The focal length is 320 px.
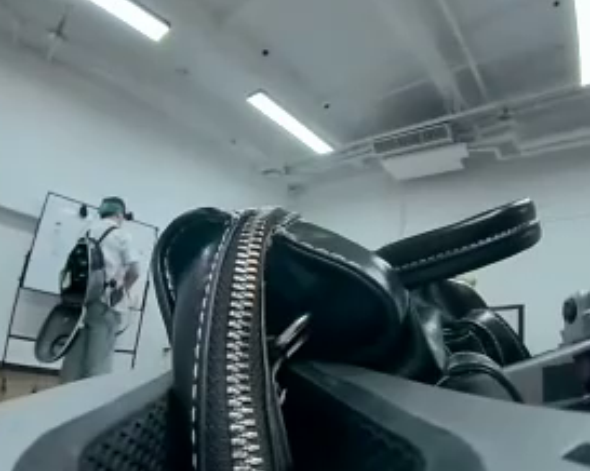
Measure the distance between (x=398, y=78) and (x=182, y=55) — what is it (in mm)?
2298

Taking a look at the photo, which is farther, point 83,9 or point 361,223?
point 361,223

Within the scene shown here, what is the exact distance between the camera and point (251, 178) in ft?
15.275

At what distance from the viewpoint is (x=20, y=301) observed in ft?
7.355

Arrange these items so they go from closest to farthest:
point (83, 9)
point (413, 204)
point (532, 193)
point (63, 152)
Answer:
1. point (83, 9)
2. point (63, 152)
3. point (532, 193)
4. point (413, 204)

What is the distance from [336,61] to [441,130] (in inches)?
53.34

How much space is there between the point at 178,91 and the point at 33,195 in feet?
6.299

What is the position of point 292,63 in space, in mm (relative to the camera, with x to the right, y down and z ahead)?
(12, -1789, 3129)

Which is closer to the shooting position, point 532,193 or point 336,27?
point 336,27

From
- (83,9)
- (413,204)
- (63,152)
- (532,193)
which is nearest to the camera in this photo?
(83,9)

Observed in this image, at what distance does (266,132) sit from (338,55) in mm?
1544

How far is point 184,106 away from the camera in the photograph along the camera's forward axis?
11.157 ft

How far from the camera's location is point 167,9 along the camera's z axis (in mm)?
2325

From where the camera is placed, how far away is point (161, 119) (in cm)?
353.1

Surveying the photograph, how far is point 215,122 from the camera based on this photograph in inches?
146.23

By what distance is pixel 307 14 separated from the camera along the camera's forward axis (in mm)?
2521

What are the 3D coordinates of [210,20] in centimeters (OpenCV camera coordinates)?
(-74.3, -200.1, 257.0)

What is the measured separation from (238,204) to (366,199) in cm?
178.7

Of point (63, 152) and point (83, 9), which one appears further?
point (63, 152)

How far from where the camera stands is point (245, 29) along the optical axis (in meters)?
2.698

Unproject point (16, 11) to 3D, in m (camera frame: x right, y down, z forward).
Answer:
(-2.504, -2.024, 1.904)

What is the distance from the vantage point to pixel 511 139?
117.49 inches

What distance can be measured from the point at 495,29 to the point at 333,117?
208.4 centimetres
